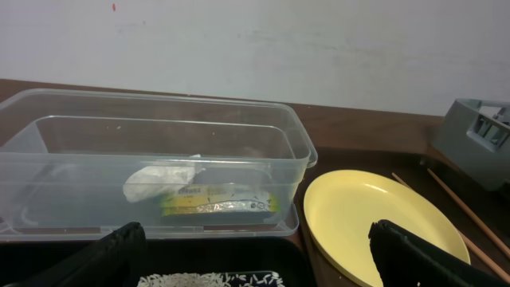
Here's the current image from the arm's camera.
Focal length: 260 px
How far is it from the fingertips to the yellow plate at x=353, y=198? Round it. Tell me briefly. 12 inches in a straight line.
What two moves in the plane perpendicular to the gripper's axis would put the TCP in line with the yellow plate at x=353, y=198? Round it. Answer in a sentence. It's 5 inches right and 6 inches down.
